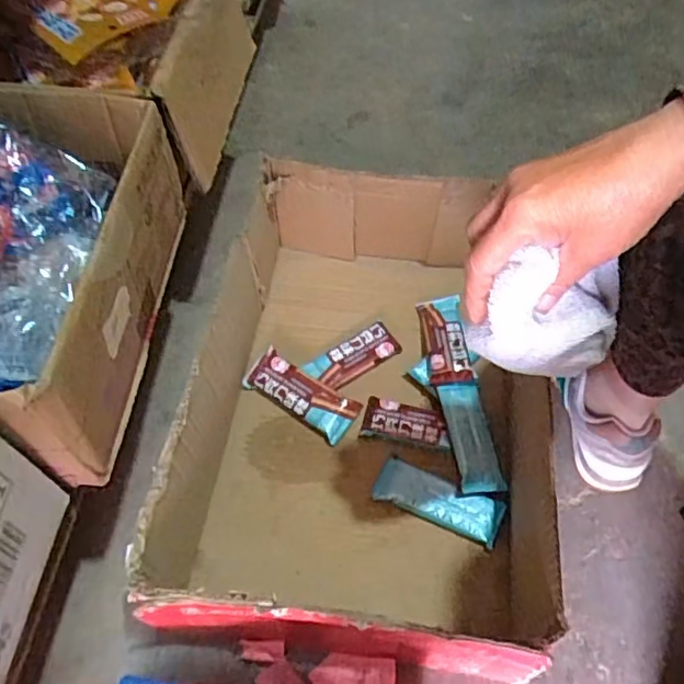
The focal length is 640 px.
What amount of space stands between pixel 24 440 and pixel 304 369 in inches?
14.04

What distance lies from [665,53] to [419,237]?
0.668m

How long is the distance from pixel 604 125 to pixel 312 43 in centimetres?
51.7

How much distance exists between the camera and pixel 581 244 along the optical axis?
326mm

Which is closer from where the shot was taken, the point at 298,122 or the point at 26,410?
the point at 26,410

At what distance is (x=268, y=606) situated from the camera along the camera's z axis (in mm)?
470

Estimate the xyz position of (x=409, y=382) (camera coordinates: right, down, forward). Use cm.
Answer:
(7.8, 4.6, 73.3)

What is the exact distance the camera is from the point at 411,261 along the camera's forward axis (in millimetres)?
823

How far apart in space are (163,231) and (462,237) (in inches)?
15.10

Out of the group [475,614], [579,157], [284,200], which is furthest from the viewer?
[284,200]

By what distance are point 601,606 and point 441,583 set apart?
15.4 cm

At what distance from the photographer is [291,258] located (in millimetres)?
832

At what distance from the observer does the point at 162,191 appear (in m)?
0.535

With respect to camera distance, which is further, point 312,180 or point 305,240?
point 305,240

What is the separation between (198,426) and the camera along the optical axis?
587 mm

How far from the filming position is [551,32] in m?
1.120

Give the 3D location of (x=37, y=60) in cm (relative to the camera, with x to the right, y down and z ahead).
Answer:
(-27.6, -25.6, 57.9)

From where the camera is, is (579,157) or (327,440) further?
(327,440)

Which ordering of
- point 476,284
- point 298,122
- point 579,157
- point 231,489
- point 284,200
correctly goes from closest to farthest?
point 579,157 → point 476,284 → point 231,489 → point 284,200 → point 298,122

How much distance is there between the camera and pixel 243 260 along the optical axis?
68.7 cm

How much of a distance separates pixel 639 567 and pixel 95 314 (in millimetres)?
556

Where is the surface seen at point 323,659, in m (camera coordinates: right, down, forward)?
(-0.016, 0.287, 0.587)

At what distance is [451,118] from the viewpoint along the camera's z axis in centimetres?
99.3
